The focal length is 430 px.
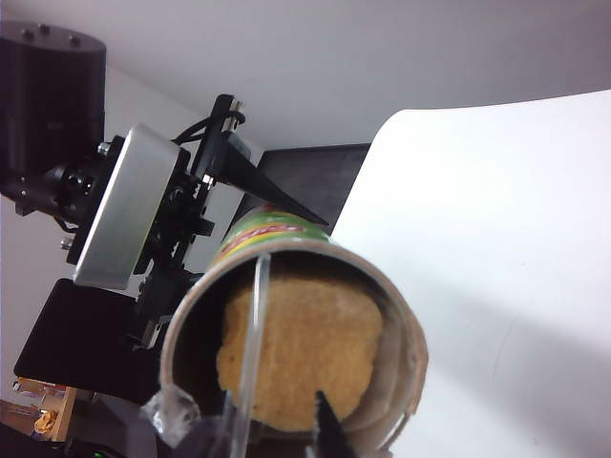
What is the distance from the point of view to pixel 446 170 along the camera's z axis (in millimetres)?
481

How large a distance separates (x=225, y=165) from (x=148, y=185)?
0.209 feet

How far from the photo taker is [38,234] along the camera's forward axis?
2.42 meters

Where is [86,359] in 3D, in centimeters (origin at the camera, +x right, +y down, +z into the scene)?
(-71.4, 41.9, 138.7)

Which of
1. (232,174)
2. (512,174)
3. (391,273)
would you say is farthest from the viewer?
(391,273)

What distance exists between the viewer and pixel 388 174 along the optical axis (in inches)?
23.16

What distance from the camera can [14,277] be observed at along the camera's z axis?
2436 mm

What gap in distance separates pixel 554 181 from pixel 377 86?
1.03 meters

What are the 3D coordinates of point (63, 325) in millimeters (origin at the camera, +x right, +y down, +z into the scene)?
(-768, 305, 1354)

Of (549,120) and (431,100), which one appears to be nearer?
(549,120)

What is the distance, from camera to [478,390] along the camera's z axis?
33.5 cm

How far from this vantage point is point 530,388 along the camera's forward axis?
30.0 centimetres

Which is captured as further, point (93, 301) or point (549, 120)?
point (93, 301)

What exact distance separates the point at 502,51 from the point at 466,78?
0.533ft

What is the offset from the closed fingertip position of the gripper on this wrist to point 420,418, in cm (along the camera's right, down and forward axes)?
(10.2, 12.5, 27.5)

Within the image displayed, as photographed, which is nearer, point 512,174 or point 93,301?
point 512,174

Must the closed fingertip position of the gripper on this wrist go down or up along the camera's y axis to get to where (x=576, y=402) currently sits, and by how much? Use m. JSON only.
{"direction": "down", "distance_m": 0.072}

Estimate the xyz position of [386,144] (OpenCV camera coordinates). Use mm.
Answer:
(109, -120, 629)

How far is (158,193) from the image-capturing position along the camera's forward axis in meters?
0.21

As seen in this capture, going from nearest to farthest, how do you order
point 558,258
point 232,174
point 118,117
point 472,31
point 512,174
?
1. point 232,174
2. point 558,258
3. point 512,174
4. point 472,31
5. point 118,117

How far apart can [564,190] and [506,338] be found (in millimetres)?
124

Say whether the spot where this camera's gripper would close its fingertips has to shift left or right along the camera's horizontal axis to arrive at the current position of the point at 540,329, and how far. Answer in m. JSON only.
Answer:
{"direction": "right", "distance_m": 0.173}

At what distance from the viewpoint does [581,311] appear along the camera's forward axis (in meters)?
0.29

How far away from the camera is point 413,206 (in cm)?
50.6

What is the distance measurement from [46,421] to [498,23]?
243.3 centimetres

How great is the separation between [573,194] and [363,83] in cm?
106.8

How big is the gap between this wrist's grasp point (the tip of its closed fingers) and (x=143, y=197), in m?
0.14
